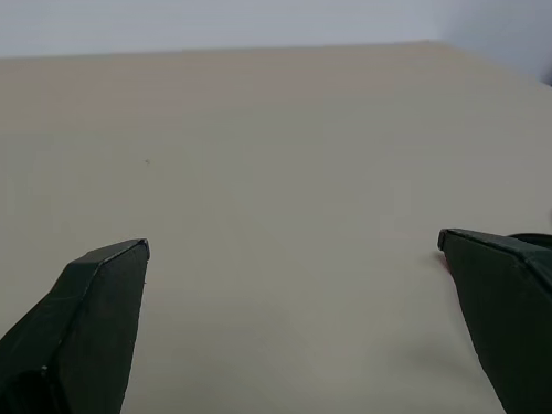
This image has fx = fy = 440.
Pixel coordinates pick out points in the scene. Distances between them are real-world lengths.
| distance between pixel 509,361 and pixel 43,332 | 78 millimeters |
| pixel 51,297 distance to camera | 68 millimeters |
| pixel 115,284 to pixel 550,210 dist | 384 millimeters |
